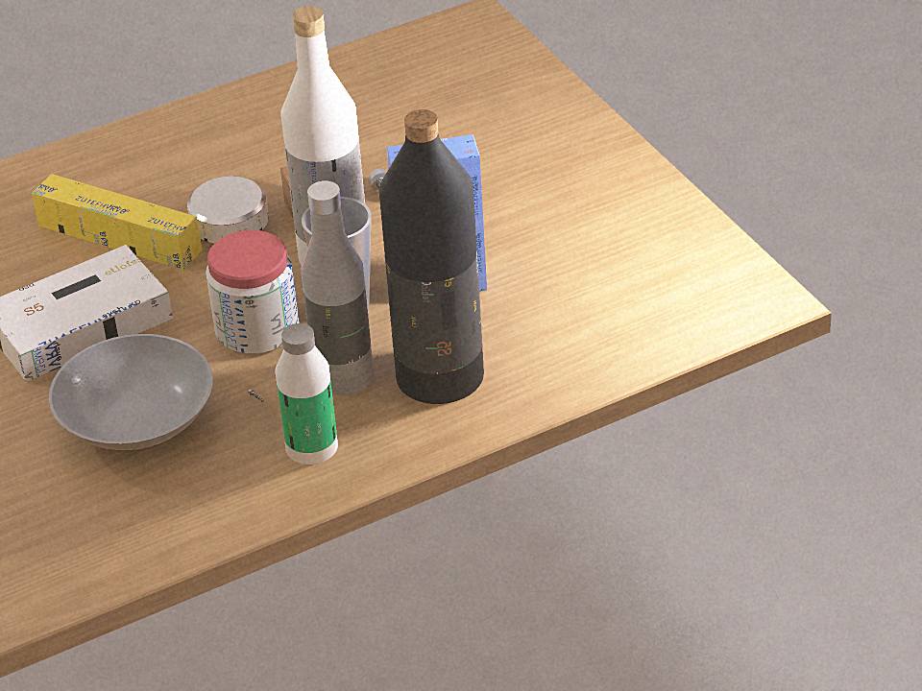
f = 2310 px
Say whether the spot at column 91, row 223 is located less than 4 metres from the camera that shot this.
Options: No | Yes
Yes
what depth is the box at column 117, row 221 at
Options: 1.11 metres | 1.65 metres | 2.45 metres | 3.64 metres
2.45 metres
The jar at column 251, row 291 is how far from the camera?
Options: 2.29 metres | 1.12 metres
2.29 metres
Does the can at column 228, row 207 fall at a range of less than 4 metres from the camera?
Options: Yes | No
Yes
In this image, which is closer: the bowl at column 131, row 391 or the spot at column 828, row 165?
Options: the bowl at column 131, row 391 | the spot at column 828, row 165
the bowl at column 131, row 391
